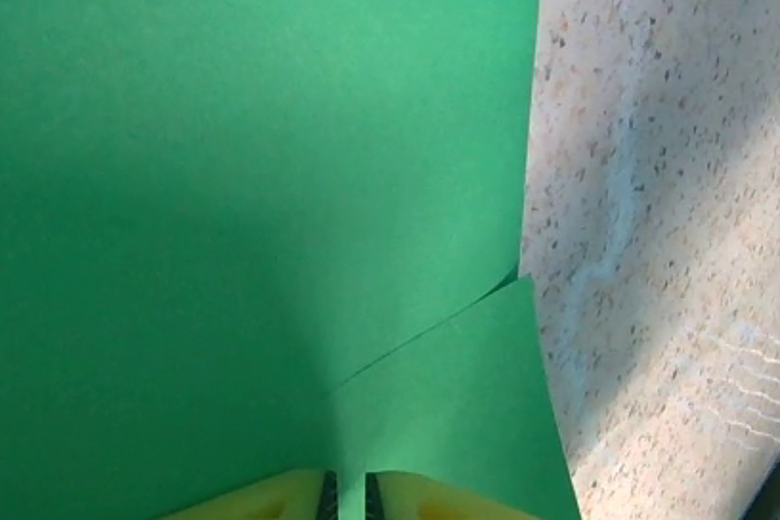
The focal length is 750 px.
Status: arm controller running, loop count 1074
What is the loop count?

The loop count is 1074.

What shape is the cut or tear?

A thin, slightly curved line

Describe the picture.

A green sheet with a slit in its right edge lies on a pale speckled surface, with yellow gripper fingers at the bottom of the view.

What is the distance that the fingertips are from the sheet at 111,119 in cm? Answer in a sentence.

The fingertips are 5.8 centimetres from the sheet at 111,119.

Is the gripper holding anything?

Nothing clearly visible

